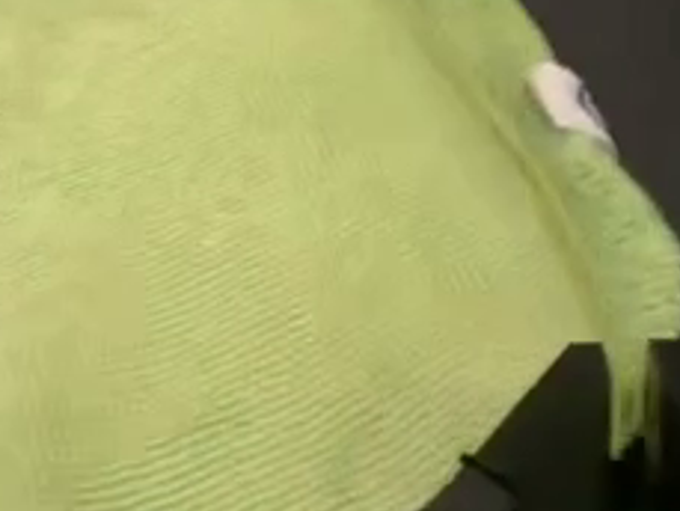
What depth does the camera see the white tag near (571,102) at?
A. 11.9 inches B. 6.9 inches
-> B.
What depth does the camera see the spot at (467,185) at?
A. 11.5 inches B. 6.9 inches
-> B.
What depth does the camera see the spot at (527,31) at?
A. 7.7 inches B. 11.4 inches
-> A.
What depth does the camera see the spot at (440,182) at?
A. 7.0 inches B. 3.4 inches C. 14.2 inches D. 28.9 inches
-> A.
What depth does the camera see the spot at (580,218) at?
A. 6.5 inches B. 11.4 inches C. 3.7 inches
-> A.
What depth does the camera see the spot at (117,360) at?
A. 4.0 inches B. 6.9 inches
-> B.
